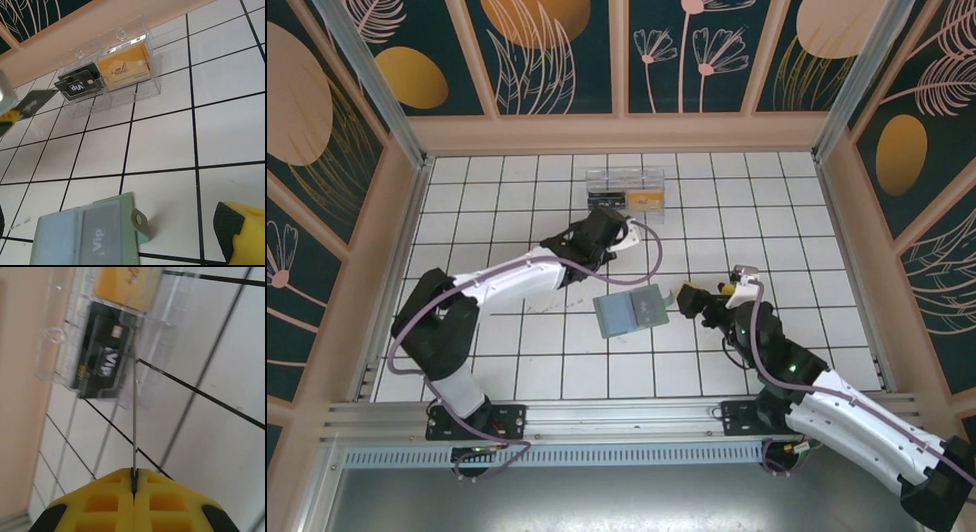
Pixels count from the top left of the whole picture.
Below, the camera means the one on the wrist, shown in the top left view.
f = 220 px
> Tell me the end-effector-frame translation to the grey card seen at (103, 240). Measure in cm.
About 0.2 centimetres left, 15.6 centimetres down and 10.8 centimetres forward.
